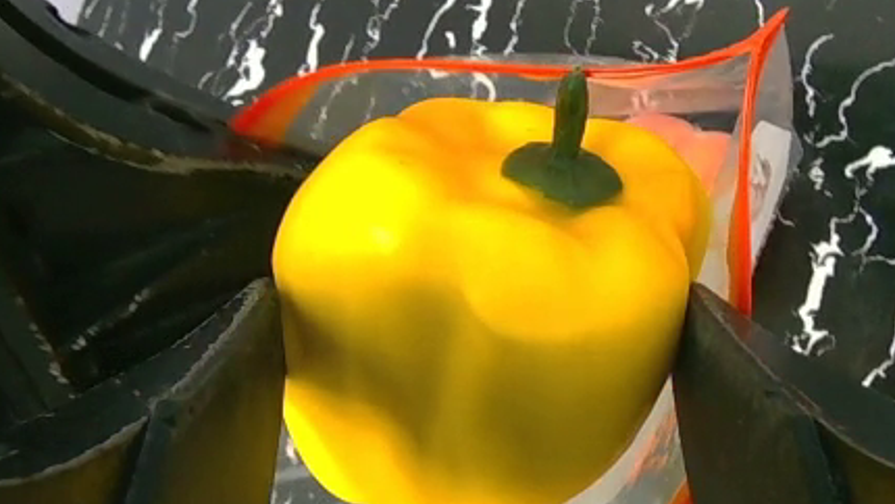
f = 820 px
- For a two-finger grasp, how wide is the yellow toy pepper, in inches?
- The breadth of the yellow toy pepper is about 2.7 inches.
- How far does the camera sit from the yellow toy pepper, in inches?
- From the viewpoint of this photo, the yellow toy pepper is 4.8 inches away.
